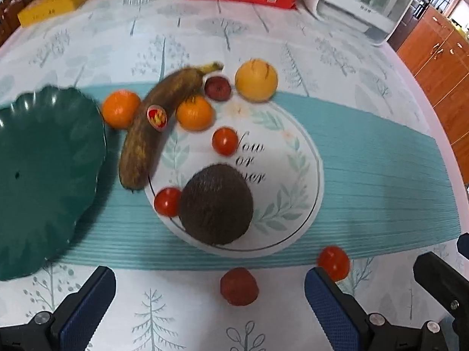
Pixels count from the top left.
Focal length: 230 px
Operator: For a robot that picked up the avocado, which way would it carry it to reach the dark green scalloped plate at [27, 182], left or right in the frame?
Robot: left
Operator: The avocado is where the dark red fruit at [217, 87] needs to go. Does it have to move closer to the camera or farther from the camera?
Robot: closer
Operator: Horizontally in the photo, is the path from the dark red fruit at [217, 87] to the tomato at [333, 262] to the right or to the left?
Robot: right
